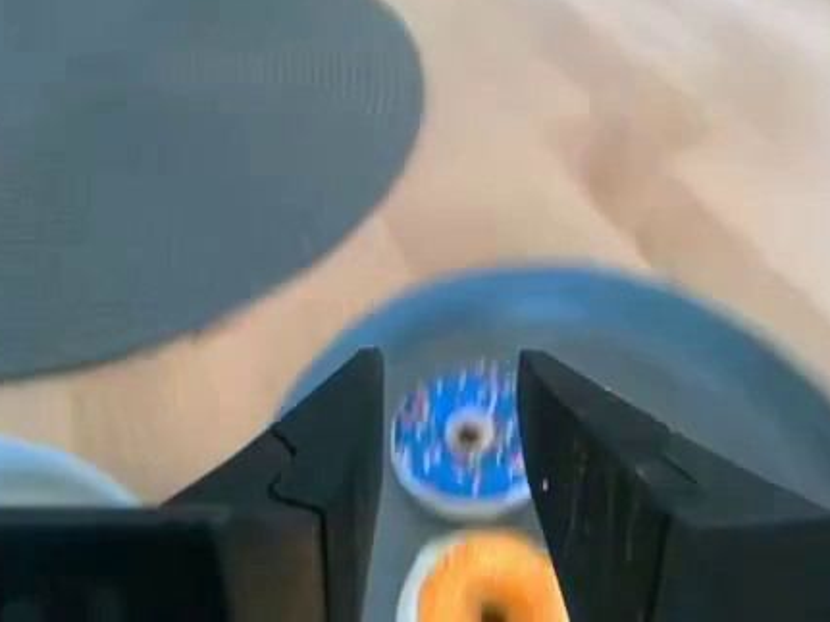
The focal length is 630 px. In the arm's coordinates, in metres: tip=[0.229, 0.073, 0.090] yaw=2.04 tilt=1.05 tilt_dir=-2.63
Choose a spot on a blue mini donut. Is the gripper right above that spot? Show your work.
Blue mini donut: at (457, 459)
Going straight down, the gripper lands at: (461, 535)
Gap right in the picture ≈ 0.001 m
Gap up in the picture ≈ 0.023 m
Picture right, in the arm's axes = (cos(yaw), sin(yaw)) = (cos(2.04), sin(2.04)) = (-0.452, 0.892)
Picture up, in the arm's axes = (-sin(yaw), cos(yaw)) = (-0.892, -0.452)
Move = gap right · picture right + gap up · picture up = 0.001 · (-0.452, 0.892) + 0.023 · (-0.892, -0.452) = (-0.021, -0.010) m
Target = tip + move = (0.229, 0.073) + (-0.021, -0.010) = (0.208, 0.063) m
Length of the move = √((-0.021)² + (-0.010)²) = 0.023 m
Lined up (within 0.02 m)? 0.023 ≥ 0.02, so no
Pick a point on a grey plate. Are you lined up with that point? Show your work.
Grey plate: at (659, 349)
Going straight down, the gripper lands at: (461, 535)
Gap right in the picture ≈ 0.078 m
Gap up in the picture ≈ 0.072 m
Picture right, in the arm's axes = (cos(yaw), sin(yaw)) = (cos(2.04), sin(2.04)) = (-0.452, 0.892)
Picture up, in the arm's axes = (-sin(yaw), cos(yaw)) = (-0.892, -0.452)
Move = gap right · picture right + gap up · picture up = 0.078 · (-0.452, 0.892) + 0.072 · (-0.892, -0.452) = (-0.099, 0.037) m
Target = tip + move = (0.229, 0.073) + (-0.099, 0.037) = (0.130, 0.110) m
Length of the move = √((-0.099)² + 0.037²) = 0.106 m
Lined up (within 0.02 m)? 0.106 ≥ 0.02, so no
